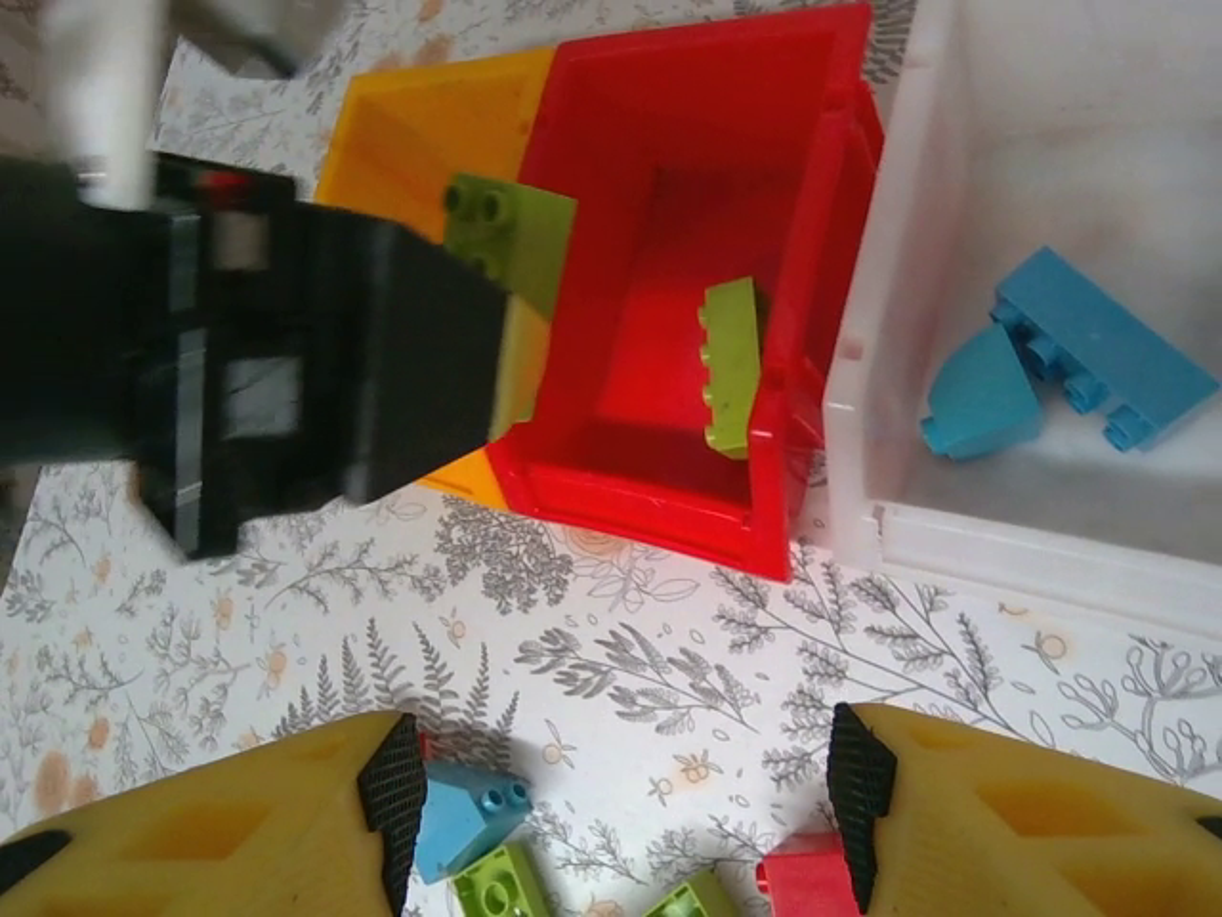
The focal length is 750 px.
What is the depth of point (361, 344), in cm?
14.7
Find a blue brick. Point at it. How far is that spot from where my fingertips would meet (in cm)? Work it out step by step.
Where the fingertips would meet: at (626, 742), depth: about 9.3 cm
Blue brick: at (1075, 335), depth: about 21.8 cm
Forward = object depth - fingertip depth = 21.8 - 9.3 = 12.5 cm
Right of the fingertips: about 13.5 cm
Down from the fingertips: about -7.2 cm
Total distance = sqrt(forward^2 + right^2 + down^2) = sqrt(12.5^2 + 13.5^2 + (-7.2)^2) = 19.8 cm
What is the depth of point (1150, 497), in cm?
22.9
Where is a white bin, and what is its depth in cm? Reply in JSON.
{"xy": [1054, 123], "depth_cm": 26.4}
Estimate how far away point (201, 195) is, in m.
0.125
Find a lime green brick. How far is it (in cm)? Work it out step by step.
Pixel: (506, 228)
Edges: (446, 232), (563, 259)
Apparent size = sqrt((563 - 446)^2 + (259 - 232)^2) = 120 px
Real size: about 3.3 cm
Depth = focal length * real size / apparent size = 750 * 3.3 / 120 = 20.6 cm
